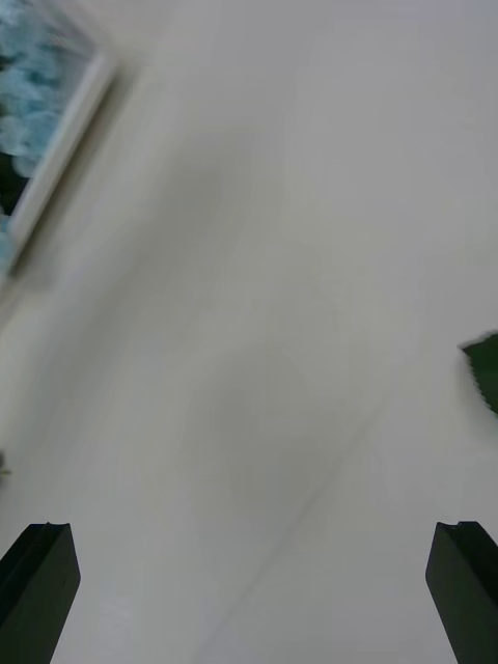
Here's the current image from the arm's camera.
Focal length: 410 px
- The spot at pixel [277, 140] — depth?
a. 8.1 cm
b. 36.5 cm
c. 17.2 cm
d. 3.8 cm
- b. 36.5 cm
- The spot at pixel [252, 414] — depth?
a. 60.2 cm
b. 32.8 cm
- b. 32.8 cm
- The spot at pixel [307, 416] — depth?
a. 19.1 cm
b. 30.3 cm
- b. 30.3 cm
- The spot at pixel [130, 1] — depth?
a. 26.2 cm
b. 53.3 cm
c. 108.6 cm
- b. 53.3 cm
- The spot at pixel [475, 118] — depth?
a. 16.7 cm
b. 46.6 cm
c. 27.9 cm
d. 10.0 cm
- c. 27.9 cm
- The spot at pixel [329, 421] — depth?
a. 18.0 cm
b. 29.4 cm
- b. 29.4 cm
